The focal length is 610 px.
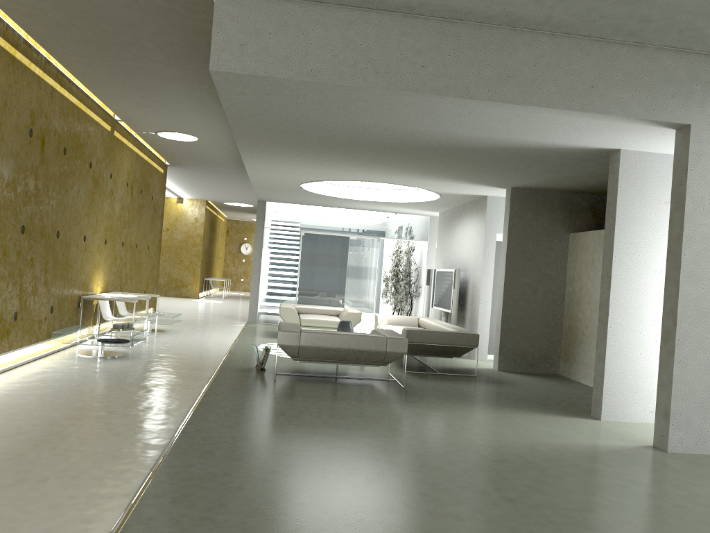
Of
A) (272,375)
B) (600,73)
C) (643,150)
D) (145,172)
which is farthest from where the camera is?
(145,172)

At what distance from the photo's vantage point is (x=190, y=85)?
7160 mm

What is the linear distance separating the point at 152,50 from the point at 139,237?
5.96 m

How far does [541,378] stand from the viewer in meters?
8.58

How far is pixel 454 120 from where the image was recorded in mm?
5515

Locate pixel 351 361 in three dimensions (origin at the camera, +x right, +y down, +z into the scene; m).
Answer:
(-0.04, 1.10, 7.07)

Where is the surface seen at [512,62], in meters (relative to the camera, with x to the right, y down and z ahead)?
(1.25, -1.62, 4.88)

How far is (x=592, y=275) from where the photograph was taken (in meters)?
8.38

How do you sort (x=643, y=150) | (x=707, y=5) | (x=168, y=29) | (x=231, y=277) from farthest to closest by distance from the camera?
(x=231, y=277)
(x=643, y=150)
(x=168, y=29)
(x=707, y=5)

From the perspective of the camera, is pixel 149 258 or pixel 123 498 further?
pixel 149 258

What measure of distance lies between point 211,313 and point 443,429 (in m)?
10.9

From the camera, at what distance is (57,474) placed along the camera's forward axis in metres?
3.49

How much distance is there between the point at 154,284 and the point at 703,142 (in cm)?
1089

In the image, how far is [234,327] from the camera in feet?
40.0

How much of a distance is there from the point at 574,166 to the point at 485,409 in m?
3.04

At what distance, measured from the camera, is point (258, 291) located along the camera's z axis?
534 inches

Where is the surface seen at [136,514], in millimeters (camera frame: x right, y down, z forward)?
(-1077, 1220, 3026)

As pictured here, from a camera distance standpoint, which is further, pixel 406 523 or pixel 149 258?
pixel 149 258

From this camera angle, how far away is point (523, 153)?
6.68m

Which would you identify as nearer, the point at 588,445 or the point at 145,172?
the point at 588,445

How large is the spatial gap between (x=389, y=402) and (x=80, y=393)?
9.49 ft

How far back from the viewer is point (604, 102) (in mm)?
4974

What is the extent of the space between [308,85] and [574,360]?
19.3 feet
